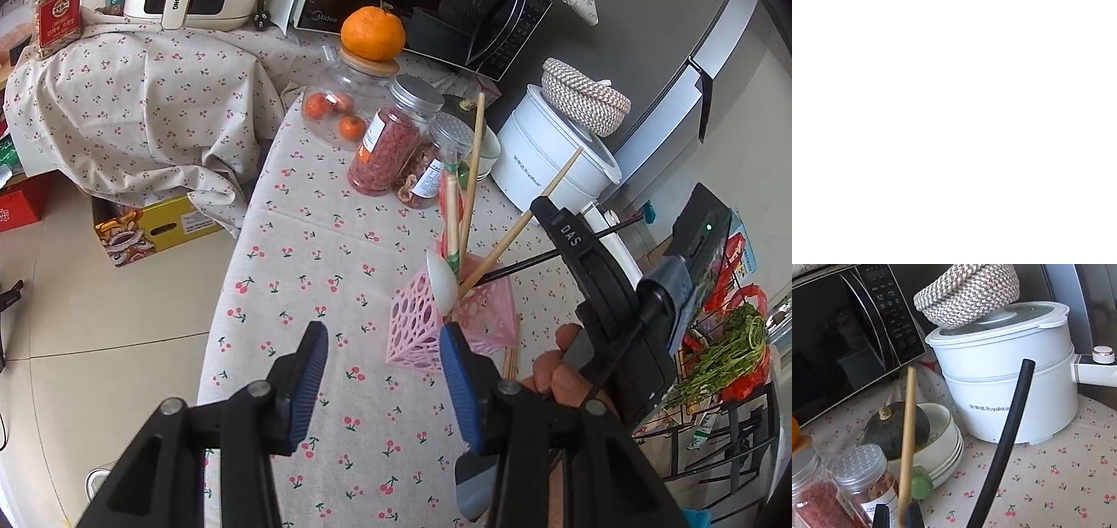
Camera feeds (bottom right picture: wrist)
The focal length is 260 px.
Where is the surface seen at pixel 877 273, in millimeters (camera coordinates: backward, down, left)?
(-476, -263, 145)

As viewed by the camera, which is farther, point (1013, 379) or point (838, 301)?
point (838, 301)

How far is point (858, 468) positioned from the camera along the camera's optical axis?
23.0 cm

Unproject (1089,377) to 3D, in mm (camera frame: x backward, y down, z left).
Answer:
(-331, -35, -195)

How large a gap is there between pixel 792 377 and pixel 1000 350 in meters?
0.34

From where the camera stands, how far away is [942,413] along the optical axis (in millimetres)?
385

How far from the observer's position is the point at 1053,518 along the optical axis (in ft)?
0.81

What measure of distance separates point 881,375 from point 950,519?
12.91 inches

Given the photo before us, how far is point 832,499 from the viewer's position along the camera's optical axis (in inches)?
8.88

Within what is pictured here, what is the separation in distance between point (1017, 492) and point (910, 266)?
2.200 feet

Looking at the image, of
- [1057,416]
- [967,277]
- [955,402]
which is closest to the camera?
[967,277]

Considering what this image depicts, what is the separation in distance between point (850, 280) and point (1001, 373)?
34.0cm

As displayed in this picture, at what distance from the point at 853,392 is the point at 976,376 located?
260 millimetres

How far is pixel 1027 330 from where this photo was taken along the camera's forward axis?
29.4 cm

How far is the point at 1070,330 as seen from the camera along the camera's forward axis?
493 mm

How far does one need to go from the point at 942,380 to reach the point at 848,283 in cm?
33.4

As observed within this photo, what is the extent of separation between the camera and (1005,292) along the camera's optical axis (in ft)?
1.11

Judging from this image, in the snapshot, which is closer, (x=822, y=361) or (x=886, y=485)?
(x=886, y=485)

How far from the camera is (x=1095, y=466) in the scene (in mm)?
296

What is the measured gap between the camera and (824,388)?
42.8 centimetres

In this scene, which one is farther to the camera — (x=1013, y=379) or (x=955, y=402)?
(x=955, y=402)

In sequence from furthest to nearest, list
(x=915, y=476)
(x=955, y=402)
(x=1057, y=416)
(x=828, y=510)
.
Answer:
(x=955, y=402), (x=1057, y=416), (x=915, y=476), (x=828, y=510)

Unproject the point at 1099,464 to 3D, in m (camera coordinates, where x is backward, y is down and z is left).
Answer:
(-0.298, 0.079, -0.202)
